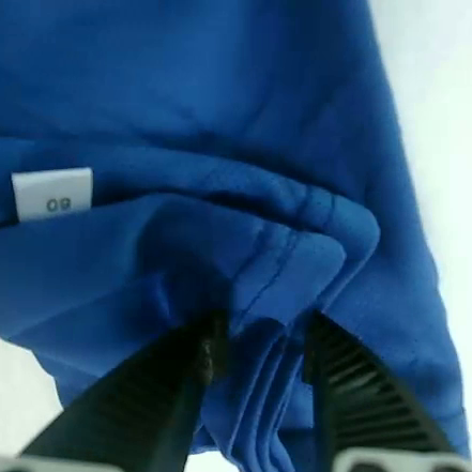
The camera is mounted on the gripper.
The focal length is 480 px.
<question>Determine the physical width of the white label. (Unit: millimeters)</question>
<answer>12 mm.</answer>
